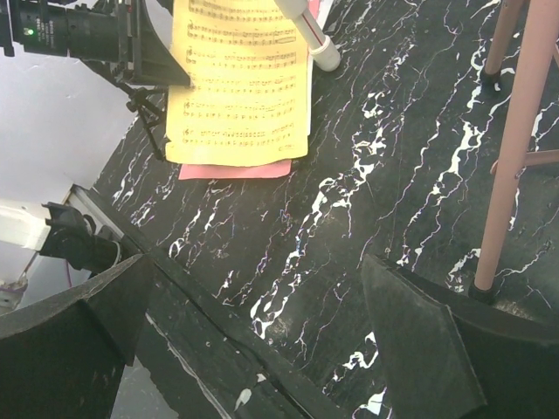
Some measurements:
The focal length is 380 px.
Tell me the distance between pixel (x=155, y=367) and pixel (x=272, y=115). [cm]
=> Pixel (x=272, y=115) lies at a distance from pixel (x=155, y=367) of about 39.9 cm.
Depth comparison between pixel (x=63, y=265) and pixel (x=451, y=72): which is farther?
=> From the camera's viewpoint, the farther of pixel (x=63, y=265) and pixel (x=451, y=72) is pixel (x=63, y=265).
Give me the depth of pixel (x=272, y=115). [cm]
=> The distance from the camera to pixel (x=272, y=115) comes out to 55.7 cm.
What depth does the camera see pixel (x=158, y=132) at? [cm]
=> Along the camera's viewing axis, pixel (x=158, y=132) is 77.4 cm out.
